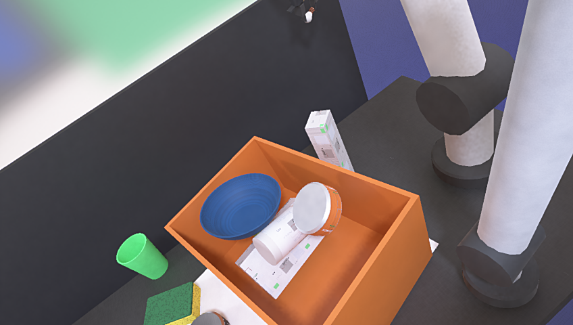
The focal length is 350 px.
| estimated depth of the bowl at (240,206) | 26.9 inches |
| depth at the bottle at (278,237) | 22.6 inches |
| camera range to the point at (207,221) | 25.1 inches |
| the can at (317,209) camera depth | 21.3 inches |
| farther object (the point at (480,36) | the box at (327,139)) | The point at (480,36) |
